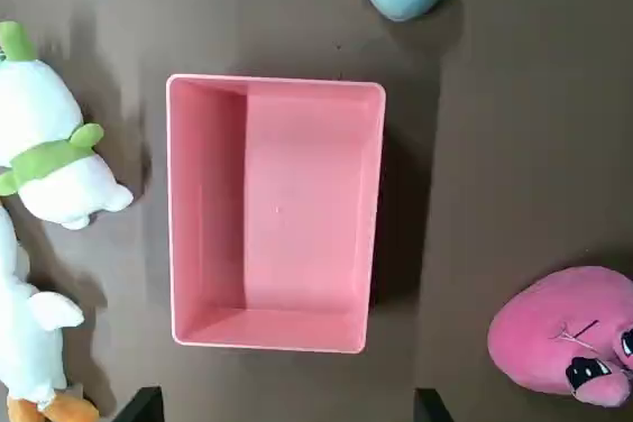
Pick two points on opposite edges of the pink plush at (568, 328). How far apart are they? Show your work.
Physical span: about 18.1 cm
Endpoints: (538, 282), (619, 404)
Span in the image = sqrt((619 - 538)^2 + (404 - 282)^2) = 146 px
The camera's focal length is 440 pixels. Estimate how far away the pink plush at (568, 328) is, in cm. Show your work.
Distance = focal length * physical span / span in the image = 440 * 18.1 / 146 = 54.5 cm
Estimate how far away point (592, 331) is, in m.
0.494
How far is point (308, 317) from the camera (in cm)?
61.3
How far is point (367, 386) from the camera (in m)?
0.658
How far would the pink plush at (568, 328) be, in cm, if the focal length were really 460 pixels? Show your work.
Distance = focal length * physical span / span in the image = 460 * 18.1 / 146 = 57.0 cm
